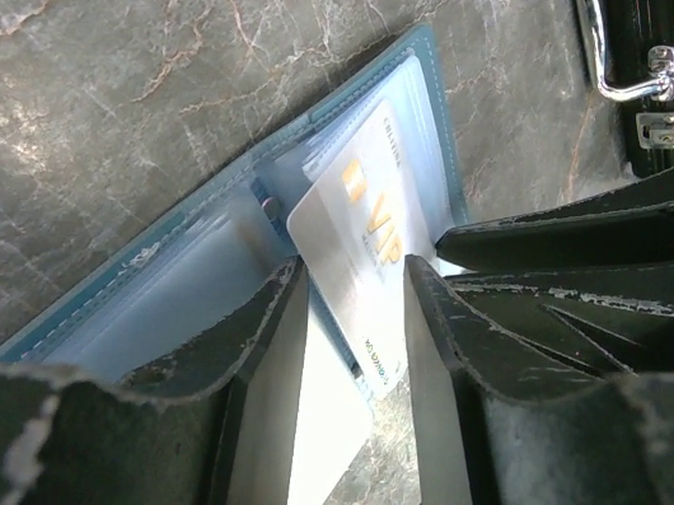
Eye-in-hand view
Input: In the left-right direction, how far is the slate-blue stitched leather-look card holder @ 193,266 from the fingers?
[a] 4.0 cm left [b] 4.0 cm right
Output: a
